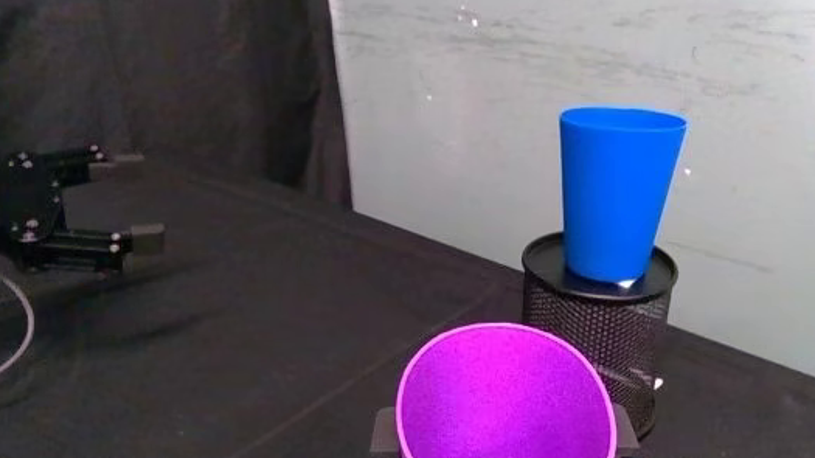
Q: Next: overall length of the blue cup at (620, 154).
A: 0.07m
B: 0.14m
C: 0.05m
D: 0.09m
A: D
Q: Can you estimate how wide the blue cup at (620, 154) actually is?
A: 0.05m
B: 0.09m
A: A
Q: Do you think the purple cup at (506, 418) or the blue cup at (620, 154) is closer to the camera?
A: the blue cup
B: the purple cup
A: B
